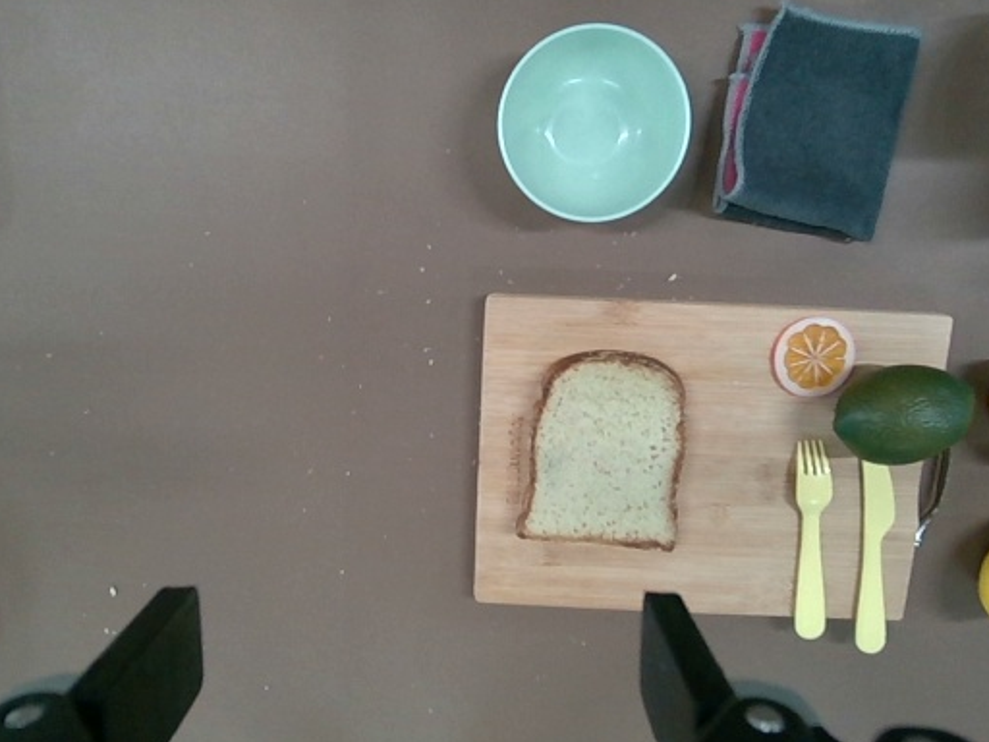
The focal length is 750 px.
<question>For the gripper to line up with the green bowl at (x=595, y=111), what vertical move in the end effector's frame is needed? Use centimetres. No need to be exact.</question>
<answer>17 centimeters up</answer>
<question>Is the darker bread slice at (x=609, y=431) at a distance of less than 20 centimeters from the tips of the gripper fingers? True or false?</question>
<answer>false</answer>
<question>Is the gripper more to the left than the green bowl at (x=595, y=111) is? True or false?</question>
<answer>true</answer>
<question>how far ahead of the gripper tips is the green bowl at (x=595, y=111) along its axis
Use centimetres. No need to be exact.</question>
<answer>35 centimeters</answer>
